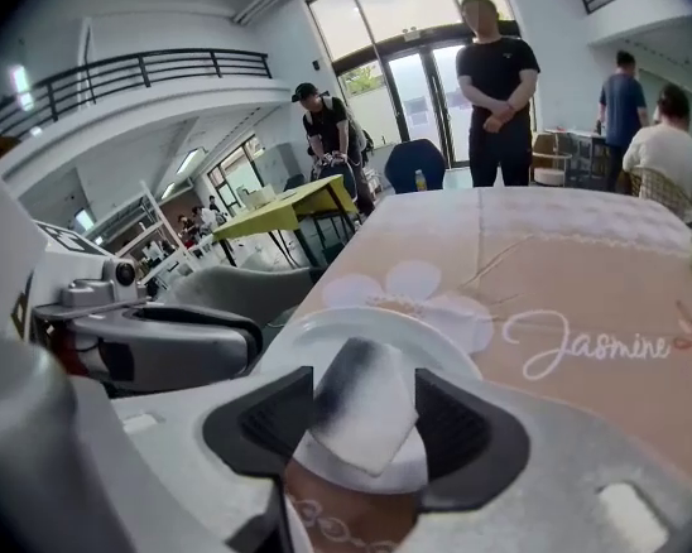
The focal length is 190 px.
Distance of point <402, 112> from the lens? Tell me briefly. It's about 293.4 cm away.
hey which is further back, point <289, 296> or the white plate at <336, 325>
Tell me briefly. point <289, 296>
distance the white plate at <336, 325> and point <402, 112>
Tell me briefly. Around 440.1 cm.
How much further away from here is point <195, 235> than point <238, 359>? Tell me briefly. Point <195, 235> is 372.6 cm farther back.
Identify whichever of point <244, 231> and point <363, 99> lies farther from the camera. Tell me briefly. Looks like point <363, 99>.
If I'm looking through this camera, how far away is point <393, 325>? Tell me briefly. It's about 14.9 cm away.
